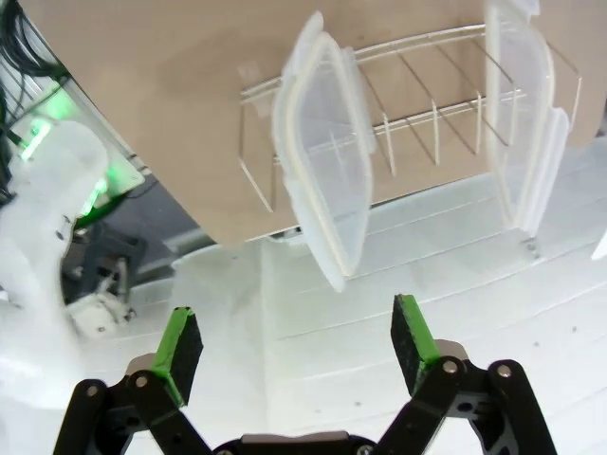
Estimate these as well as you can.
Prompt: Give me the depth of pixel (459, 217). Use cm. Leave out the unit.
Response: 147.6

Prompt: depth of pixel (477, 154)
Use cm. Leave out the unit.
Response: 38.1

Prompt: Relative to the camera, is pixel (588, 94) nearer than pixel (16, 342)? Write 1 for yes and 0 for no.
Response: 1

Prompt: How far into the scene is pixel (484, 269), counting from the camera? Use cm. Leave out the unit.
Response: 130.7

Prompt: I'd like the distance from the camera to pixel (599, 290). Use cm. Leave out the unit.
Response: 102.6

